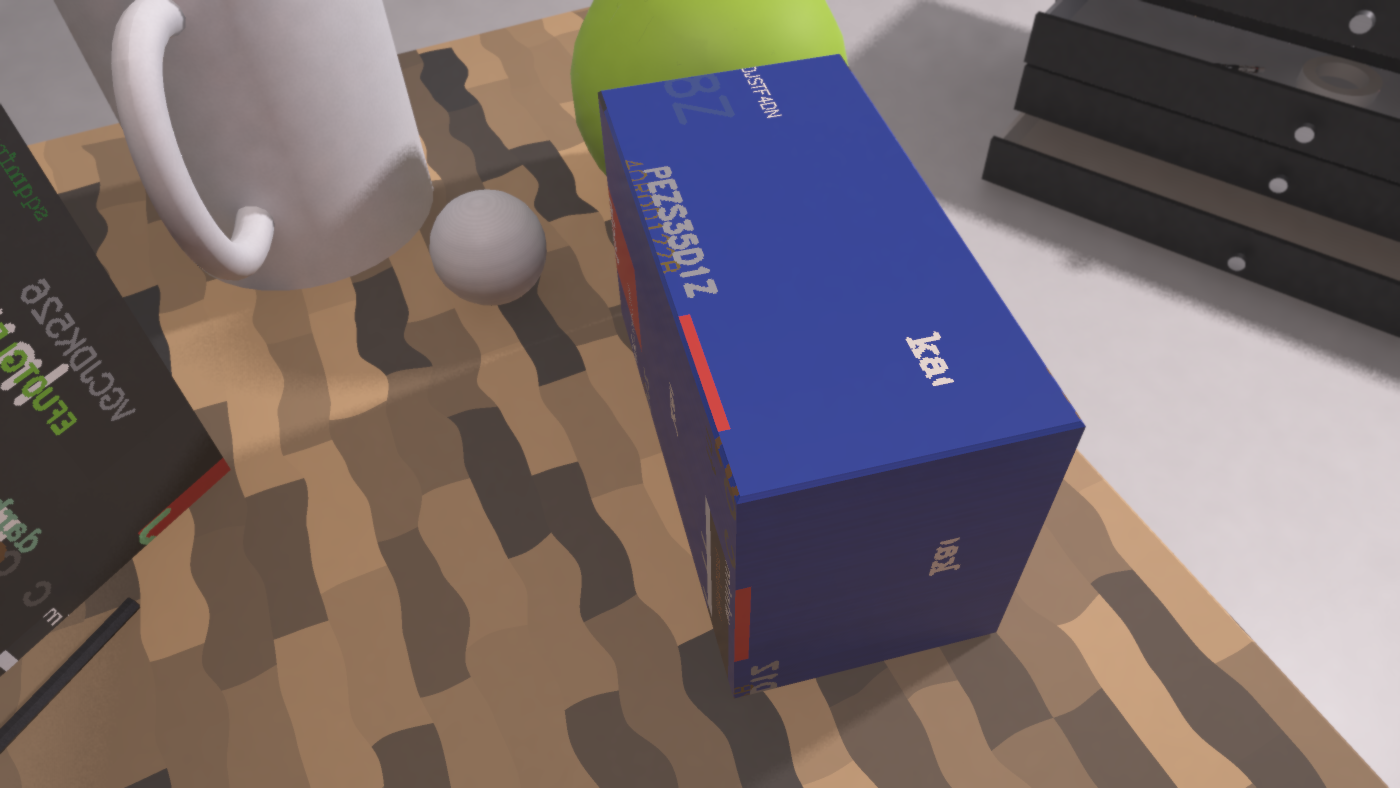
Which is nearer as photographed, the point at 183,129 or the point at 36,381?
the point at 36,381

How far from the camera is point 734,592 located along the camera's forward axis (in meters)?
0.178

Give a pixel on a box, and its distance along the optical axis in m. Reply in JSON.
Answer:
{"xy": [823, 373], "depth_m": 0.173}

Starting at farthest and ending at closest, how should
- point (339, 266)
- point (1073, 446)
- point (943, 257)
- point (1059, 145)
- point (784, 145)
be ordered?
point (1059, 145) > point (339, 266) > point (784, 145) > point (943, 257) > point (1073, 446)

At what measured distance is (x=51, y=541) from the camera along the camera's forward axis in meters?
0.215

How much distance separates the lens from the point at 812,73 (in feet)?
0.772

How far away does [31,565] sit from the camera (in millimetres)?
213

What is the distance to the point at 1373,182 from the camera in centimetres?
142.6

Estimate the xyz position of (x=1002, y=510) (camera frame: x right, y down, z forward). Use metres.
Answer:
(0.054, 0.021, 0.179)

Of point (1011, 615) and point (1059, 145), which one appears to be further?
point (1059, 145)

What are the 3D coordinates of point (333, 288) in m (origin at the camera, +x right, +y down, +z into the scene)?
(-0.110, -0.032, 0.298)

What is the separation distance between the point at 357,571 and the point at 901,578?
127mm

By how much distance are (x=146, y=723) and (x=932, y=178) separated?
168.2cm

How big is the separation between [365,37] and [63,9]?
2.74 inches

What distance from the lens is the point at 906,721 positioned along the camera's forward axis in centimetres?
20.7

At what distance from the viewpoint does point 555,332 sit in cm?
28.4

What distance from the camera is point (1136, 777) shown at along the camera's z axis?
199 mm

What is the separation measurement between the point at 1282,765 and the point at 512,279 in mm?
213
